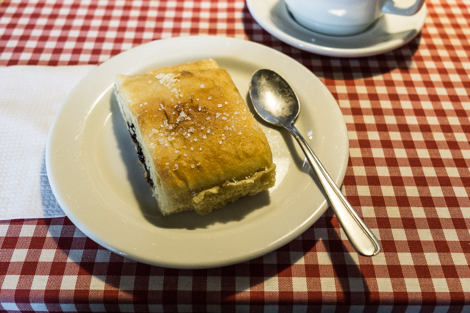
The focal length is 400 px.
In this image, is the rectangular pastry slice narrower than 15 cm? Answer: yes
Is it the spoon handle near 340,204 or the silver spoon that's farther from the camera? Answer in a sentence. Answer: The silver spoon lies farther out.
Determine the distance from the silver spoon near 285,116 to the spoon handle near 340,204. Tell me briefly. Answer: Approximately 7.4 cm.
